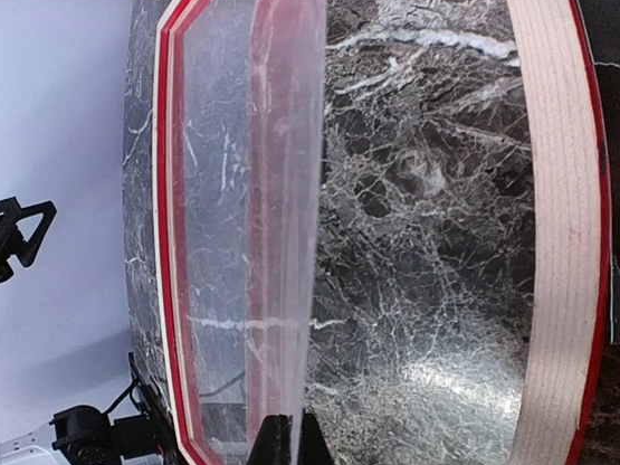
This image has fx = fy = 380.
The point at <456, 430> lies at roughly 11.3 centimetres from the camera.
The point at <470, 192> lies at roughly 10.9 centimetres from the camera.
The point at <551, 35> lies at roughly 7.7 centimetres from the camera.
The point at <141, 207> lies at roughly 46.5 centimetres from the camera.
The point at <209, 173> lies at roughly 26.5 centimetres from the camera.
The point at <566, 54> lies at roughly 7.5 centimetres from the camera.
